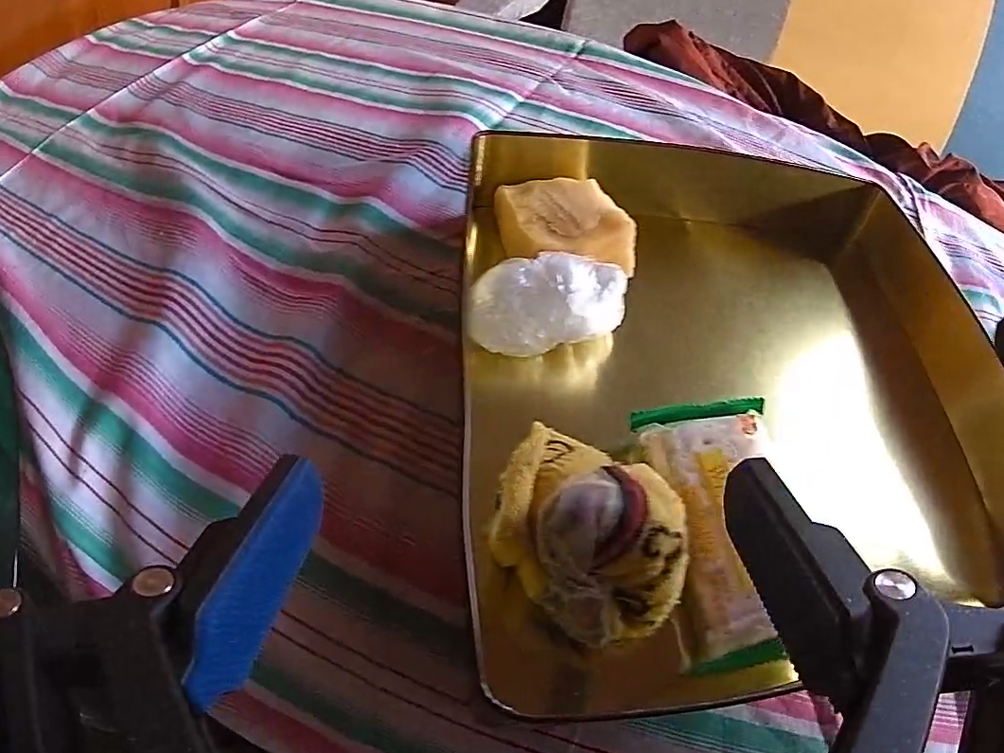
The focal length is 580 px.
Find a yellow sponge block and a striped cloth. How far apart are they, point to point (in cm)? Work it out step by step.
Yellow sponge block: pixel (566, 224), depth ≈ 28.3 cm
Striped cloth: pixel (194, 206), depth ≈ 29.4 cm
Offset across the image ≈ 21.1 cm
Depth offset = 29.4 - 28.3 = 1.1 cm
Distance = √(offset across the image² + depth offset²) = √(21.1² + 1.1²) = 21.1 cm
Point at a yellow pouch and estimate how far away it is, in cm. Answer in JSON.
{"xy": [589, 547], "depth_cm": 15.0}
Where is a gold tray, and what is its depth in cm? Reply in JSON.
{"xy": [942, 301], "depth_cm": 27.6}
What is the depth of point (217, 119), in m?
0.380
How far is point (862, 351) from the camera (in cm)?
29.5
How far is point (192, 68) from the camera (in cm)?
43.7
